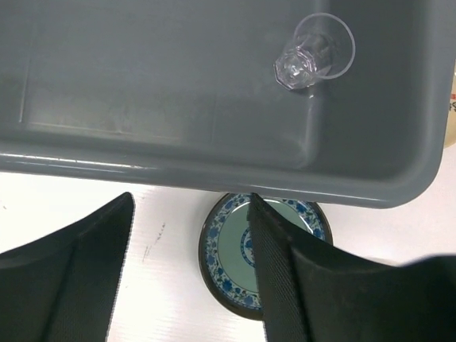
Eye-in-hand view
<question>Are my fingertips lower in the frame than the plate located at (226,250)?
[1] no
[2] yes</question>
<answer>[1]</answer>
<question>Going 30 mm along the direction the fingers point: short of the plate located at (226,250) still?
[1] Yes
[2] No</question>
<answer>[1]</answer>
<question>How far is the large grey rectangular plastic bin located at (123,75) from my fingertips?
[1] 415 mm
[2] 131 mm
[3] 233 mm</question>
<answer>[3]</answer>
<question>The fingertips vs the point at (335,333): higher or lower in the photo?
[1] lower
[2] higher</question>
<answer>[2]</answer>
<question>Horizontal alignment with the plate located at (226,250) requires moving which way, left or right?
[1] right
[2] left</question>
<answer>[1]</answer>
